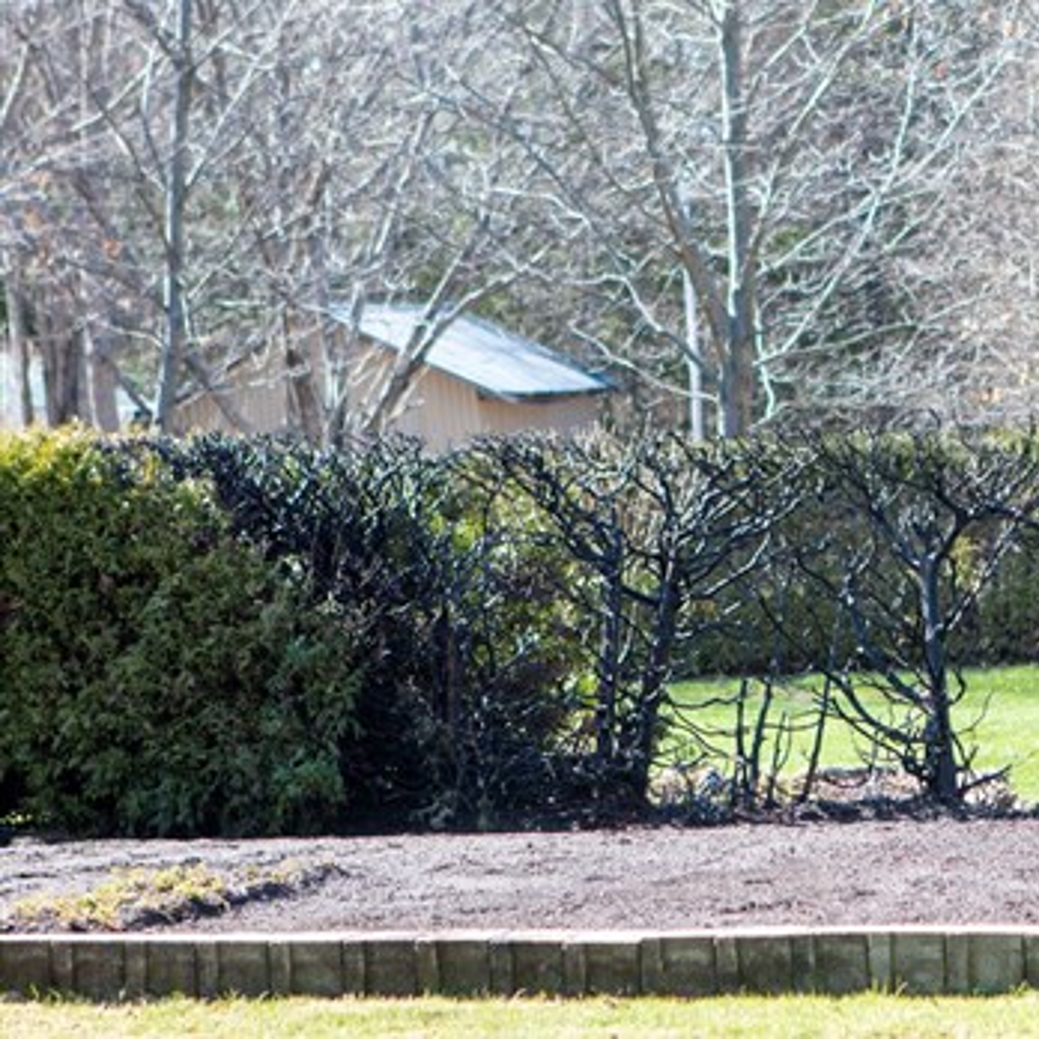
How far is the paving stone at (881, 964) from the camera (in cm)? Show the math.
Edges: (879, 931), (881, 990)
True span ≈ 15.3 cm
Span in pixels = √((881 − 879)² + (990 − 931)²) = 59 px
Focal length ≈ 5310 px
Distance = focal length × true span ÷ span in pixels = 5310 × 15.3 ÷ 59 = 1377.0 cm
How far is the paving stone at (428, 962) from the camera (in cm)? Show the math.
Edges: (425, 938), (429, 993)
True span ≈ 14.8 cm
Span in pixels = √((429 − 425)² + (993 − 938)²) = 55 px
Distance = focal length × true span ÷ span in pixels = 5310 × 14.8 ÷ 55 = 1428.9 cm
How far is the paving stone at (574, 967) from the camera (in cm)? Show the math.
Edges: (575, 940), (575, 994)
True span ≈ 14.2 cm
Span in pixels = 994 − 940 = 54 px
Distance = focal length × true span ÷ span in pixels = 5310 × 14.2 ÷ 54 = 1396.3 cm
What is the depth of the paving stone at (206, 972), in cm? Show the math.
Edges: (206, 940), (208, 997)
True span ≈ 15.8 cm
Span in pixels = √((208 − 206)² + (997 − 940)²) = 57 px
Distance = focal length × true span ÷ span in pixels = 5310 × 15.8 ÷ 57 = 1471.9 cm
